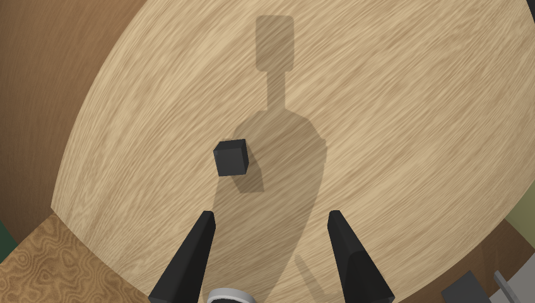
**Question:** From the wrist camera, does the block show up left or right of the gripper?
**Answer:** left

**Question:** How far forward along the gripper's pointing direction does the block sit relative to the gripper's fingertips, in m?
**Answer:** 0.09

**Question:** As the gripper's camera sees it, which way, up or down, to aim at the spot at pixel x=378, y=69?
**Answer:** up

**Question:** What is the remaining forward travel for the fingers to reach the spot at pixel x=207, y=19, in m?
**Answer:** 0.12

